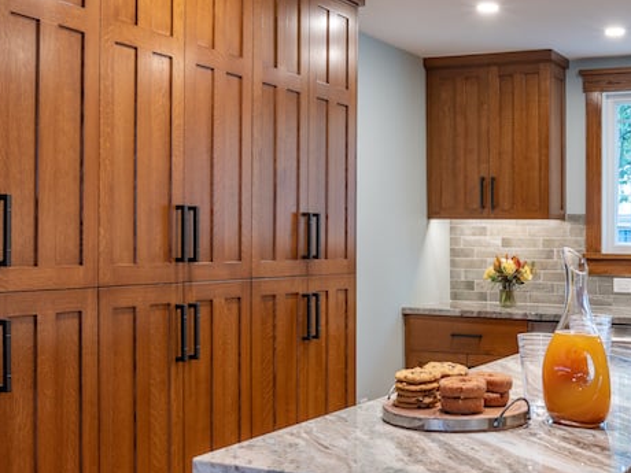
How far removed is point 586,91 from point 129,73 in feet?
10.9

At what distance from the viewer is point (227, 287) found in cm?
321

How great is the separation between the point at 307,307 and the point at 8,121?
1.53 meters

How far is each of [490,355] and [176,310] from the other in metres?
2.51

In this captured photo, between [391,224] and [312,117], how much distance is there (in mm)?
1511

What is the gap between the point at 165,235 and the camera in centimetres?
293

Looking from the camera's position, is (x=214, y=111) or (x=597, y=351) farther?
(x=214, y=111)

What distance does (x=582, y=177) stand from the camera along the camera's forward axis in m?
5.42

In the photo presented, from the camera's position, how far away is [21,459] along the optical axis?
96.3 inches

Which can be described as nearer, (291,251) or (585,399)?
(585,399)

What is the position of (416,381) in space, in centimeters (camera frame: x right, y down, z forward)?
(22, 32, 208)

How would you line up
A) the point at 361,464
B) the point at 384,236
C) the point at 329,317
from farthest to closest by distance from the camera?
the point at 384,236
the point at 329,317
the point at 361,464

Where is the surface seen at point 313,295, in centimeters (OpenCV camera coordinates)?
(-1, 23, 369)

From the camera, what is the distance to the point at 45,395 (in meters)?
2.52

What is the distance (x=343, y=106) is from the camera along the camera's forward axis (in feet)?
12.8

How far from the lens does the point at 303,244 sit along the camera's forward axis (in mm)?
3641

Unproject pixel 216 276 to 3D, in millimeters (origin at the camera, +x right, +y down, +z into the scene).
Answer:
(-321, 132, 3158)

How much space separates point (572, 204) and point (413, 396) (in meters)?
3.65

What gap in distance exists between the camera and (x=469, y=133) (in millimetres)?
5376

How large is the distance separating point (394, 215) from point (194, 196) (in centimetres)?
221

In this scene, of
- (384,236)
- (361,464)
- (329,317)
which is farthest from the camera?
(384,236)

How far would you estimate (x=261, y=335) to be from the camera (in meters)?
3.40

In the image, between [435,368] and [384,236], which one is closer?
[435,368]
